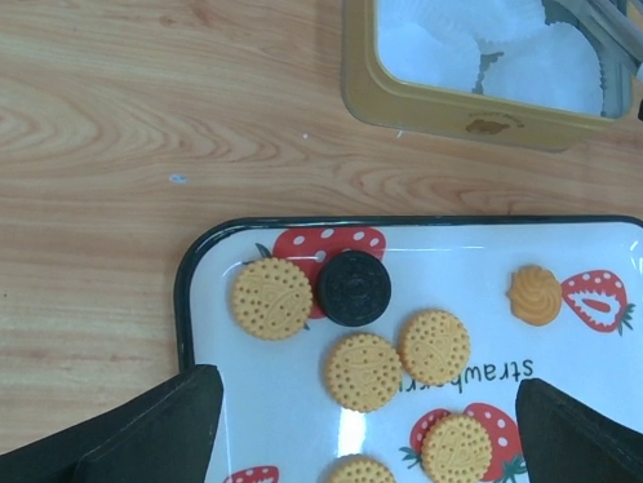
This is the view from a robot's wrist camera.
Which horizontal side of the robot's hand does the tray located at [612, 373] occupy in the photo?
right
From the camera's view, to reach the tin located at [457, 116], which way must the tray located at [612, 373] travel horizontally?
left
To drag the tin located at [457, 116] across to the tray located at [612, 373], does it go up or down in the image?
down
